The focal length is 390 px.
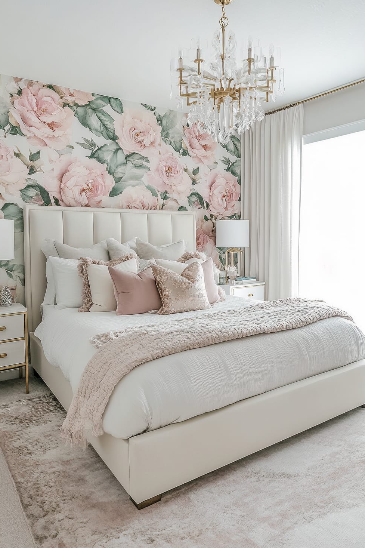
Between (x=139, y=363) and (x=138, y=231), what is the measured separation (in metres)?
2.27

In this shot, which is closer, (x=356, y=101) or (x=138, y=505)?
(x=138, y=505)

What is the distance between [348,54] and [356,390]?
8.05 ft

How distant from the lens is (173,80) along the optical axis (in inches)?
94.5

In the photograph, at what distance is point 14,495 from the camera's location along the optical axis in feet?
5.89

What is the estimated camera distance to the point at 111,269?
2807 millimetres

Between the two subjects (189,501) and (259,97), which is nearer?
(189,501)

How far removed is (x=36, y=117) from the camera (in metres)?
3.40

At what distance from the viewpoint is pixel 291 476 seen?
190 cm

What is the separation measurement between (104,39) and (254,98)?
3.83 feet

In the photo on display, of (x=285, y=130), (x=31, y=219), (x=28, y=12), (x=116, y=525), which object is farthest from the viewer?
(x=285, y=130)

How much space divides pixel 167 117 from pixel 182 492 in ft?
11.7

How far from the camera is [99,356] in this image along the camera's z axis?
1.91m

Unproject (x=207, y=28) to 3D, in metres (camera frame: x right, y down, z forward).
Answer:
(0.16, -1.61, 2.55)

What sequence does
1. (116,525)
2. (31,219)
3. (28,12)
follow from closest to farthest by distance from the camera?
(116,525) < (28,12) < (31,219)

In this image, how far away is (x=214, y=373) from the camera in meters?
1.84

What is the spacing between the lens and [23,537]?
1.54 meters

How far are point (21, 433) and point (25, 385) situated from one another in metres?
0.68

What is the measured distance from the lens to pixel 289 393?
2094 millimetres

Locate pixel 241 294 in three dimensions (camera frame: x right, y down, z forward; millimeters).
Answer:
(633, 224, 4187)

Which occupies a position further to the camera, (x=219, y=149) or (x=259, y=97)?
(x=219, y=149)

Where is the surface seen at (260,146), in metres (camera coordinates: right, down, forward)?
(0.89, -1.45, 4.42)

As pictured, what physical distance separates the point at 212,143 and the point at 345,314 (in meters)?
2.68
